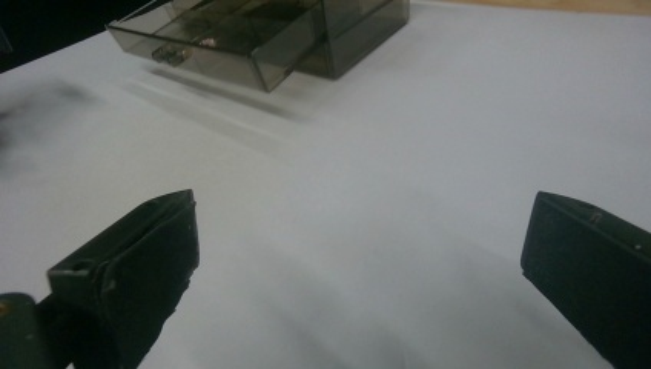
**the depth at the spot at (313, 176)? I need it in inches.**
Roughly 8.5 inches from the viewpoint.

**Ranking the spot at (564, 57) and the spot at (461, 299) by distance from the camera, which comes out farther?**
The spot at (564, 57) is farther.

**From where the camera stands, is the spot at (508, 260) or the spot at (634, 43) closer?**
It looks like the spot at (508, 260) is nearer.

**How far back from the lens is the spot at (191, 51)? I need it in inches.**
About 10.4 inches from the camera.

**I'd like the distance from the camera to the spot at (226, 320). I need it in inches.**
Depth: 6.2 inches.

